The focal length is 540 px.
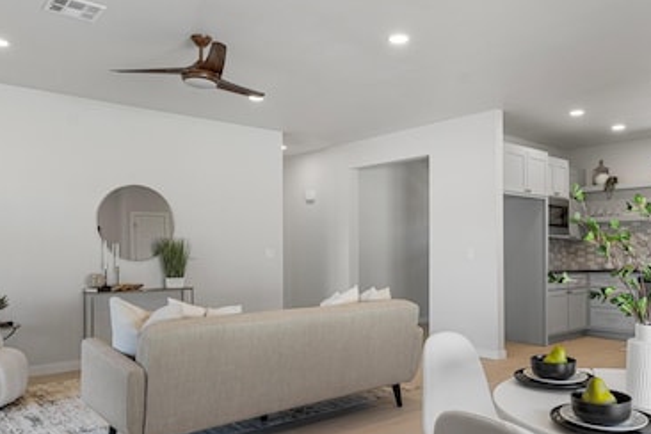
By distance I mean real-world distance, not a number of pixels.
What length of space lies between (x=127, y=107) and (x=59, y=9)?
237cm

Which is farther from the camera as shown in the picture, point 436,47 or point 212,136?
point 212,136

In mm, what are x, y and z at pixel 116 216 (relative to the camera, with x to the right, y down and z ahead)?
(-2146, 8, 5841)

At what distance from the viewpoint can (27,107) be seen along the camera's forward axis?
17.8ft

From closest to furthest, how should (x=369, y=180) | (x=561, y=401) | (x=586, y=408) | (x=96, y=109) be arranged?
(x=586, y=408)
(x=561, y=401)
(x=96, y=109)
(x=369, y=180)

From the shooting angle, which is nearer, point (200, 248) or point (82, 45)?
point (82, 45)

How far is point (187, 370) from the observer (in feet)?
9.46

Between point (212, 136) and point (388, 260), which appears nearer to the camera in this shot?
point (212, 136)

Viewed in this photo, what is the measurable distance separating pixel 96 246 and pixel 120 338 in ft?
9.16

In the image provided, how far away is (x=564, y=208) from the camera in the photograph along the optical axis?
23.7ft

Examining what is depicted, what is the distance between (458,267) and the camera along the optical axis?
5995mm

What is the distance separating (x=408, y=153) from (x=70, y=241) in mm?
3856

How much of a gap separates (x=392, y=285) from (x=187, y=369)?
5663 millimetres

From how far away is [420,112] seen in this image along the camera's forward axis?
235 inches

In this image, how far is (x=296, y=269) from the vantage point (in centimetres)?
863

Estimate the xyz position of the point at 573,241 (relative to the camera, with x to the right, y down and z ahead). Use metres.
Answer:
(3.70, 0.36, 7.66)

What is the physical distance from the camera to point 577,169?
7.64 meters

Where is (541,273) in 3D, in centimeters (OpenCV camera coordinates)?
(269, 70, 640)

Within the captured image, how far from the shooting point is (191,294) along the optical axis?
6049 millimetres

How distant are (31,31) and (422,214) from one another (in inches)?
233

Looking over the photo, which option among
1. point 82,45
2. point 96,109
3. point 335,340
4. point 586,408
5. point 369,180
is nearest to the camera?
point 586,408

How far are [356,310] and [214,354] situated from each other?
3.43 ft

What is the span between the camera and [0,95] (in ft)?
17.4
